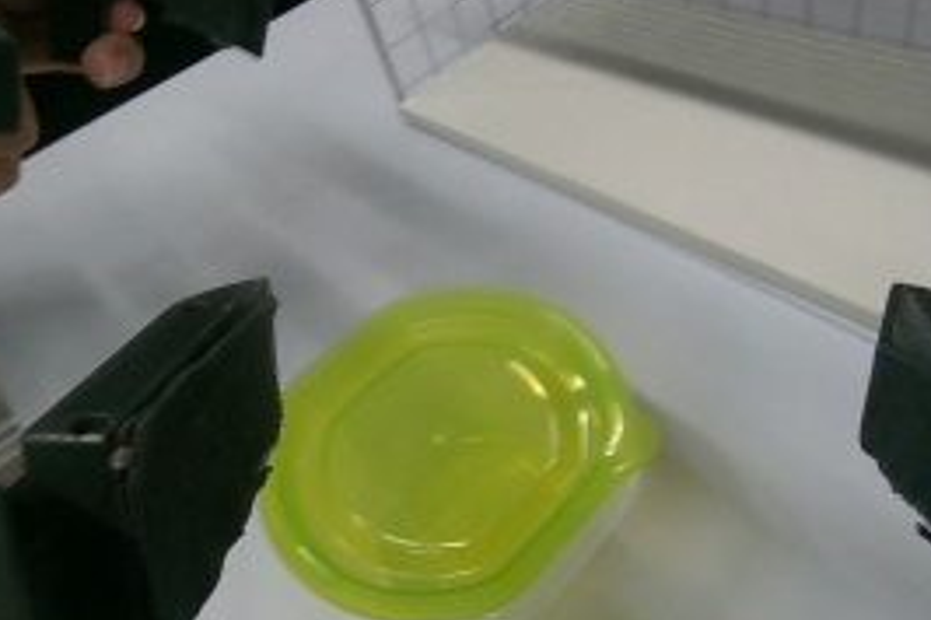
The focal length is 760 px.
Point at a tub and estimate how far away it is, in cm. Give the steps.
Position in the image: (456, 450)
Edge pixels: (319, 593), (566, 316)
Apparent size = √((566 − 319)² + (593 − 316)²) = 371 px
Real size ≈ 10.0 cm
Depth = focal length × real size / apparent size = 760 × 10.0 / 371 = 20.5 cm
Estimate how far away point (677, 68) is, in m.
0.392
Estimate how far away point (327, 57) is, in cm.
53.0
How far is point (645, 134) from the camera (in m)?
0.360
